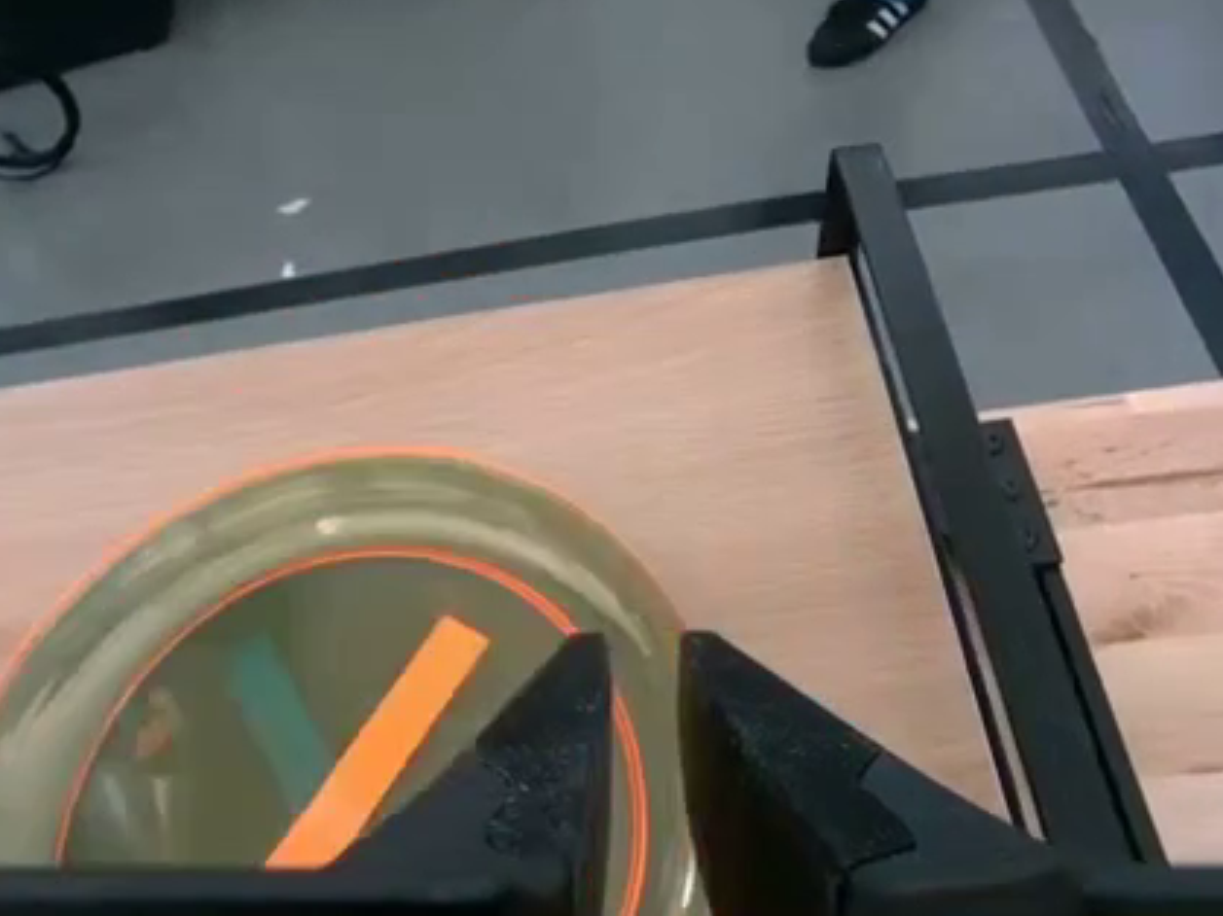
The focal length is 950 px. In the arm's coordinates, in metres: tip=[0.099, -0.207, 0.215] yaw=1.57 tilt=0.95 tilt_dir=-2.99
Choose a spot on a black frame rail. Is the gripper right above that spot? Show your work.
Black frame rail: pixel (1058, 751)
Going straight down, the gripper lands at: (713, 842)
Offset right in the image: about 0.057 m
Offset up in the image: about 0.004 m
Image right, in the arm's axes = (cos(yaw), sin(yaw)) = (cos(1.57), sin(1.57)) = (0.001, 1.000)
Image up, in the arm's axes = (-sin(yaw), cos(yaw)) = (-1.000, 0.001)
Move = offset right * image right + offset up * image up = 0.057 * (0.001, 1.000) + 0.004 * (-1.000, 0.001) = (-0.004, 0.057) m
New position = tip + move = (0.099, -0.207) + (-0.004, 0.057) = (0.095, -0.150) m
Distance to move = sqrt((-0.004)^2 + 0.057^2) = 0.057 m
Lined up (within 0.02 m)? 0.057 >= 0.02, so no
